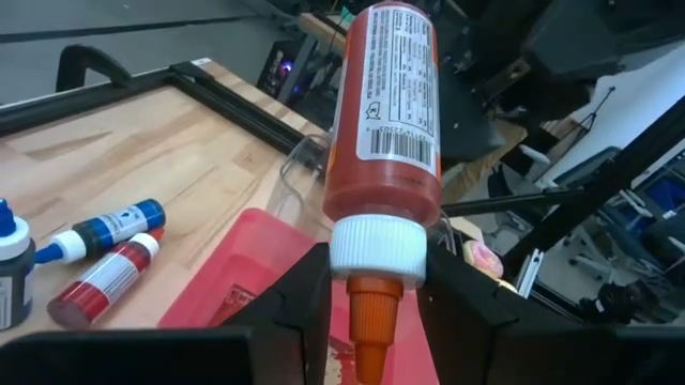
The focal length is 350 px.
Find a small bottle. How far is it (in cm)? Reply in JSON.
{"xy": [91, 294], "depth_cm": 27.4}
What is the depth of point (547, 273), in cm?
316.3
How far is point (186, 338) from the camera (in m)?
0.035
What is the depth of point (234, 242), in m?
0.405
